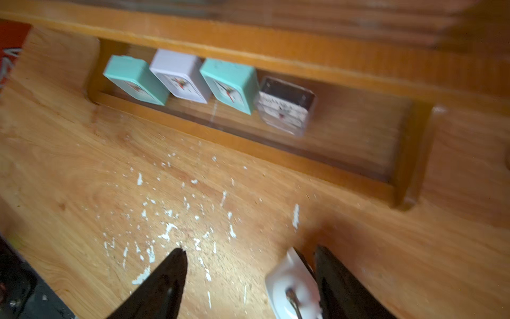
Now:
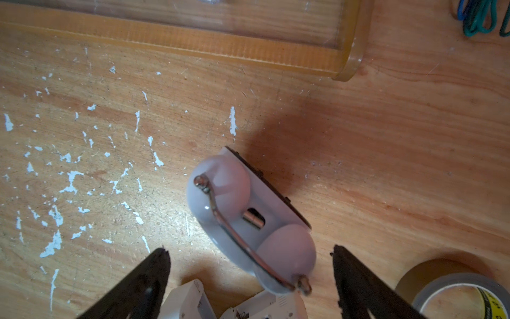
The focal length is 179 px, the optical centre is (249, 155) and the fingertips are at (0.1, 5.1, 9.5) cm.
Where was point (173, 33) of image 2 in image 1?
[264, 149]
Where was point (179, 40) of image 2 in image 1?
[267, 155]
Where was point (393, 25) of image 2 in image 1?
[448, 167]
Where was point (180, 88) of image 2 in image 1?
[259, 182]
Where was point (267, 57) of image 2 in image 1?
[332, 180]
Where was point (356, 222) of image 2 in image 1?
out of view
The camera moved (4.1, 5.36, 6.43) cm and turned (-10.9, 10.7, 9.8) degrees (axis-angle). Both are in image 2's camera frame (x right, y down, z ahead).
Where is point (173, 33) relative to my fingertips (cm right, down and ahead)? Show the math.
Same point in image 1: (264, 149)
Lens distortion: small, but non-square pixels can throw off triangulation
Depth ≈ 16.5 cm
Right of the camera ≈ -7.0 cm
Down from the camera ≈ -10.5 cm
From the fingertips = (right, down, depth) - fingertips = (-7.0, -10.5, 16.5) - (0.1, 5.1, 9.5) = (-7.1, -15.6, 7.0) cm
Between the fingers? no
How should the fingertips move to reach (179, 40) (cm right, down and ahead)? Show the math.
Same point in image 1: (267, 155)
Lens distortion: small, but non-square pixels can throw off triangulation
Depth ≈ 16.4 cm
Right of the camera ≈ -6.5 cm
Down from the camera ≈ -9.8 cm
From the fingertips = (right, down, depth) - fingertips = (-6.5, -9.8, 16.4) - (0.1, 5.1, 9.5) = (-6.6, -14.9, 6.9) cm
Between the fingers? no
